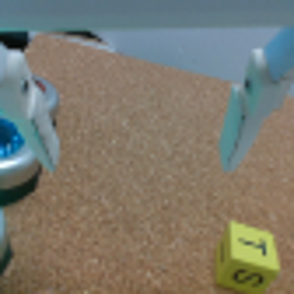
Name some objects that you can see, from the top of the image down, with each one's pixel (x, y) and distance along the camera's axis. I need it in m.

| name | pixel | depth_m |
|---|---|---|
| silver round container | [15, 169] | 0.267 |
| yellow letter cube | [246, 257] | 0.263 |

